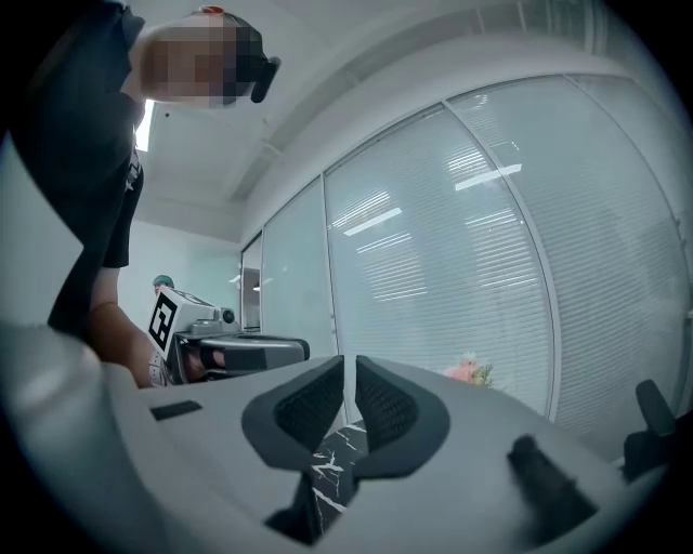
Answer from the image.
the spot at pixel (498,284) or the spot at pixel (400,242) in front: the spot at pixel (498,284)
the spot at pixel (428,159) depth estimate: 0.764 metres
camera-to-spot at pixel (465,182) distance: 0.634 metres
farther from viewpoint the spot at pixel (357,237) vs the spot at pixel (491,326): the spot at pixel (357,237)
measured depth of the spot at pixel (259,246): 2.101 metres
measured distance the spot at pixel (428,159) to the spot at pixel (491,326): 0.914 metres
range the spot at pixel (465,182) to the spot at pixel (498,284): 0.505 metres
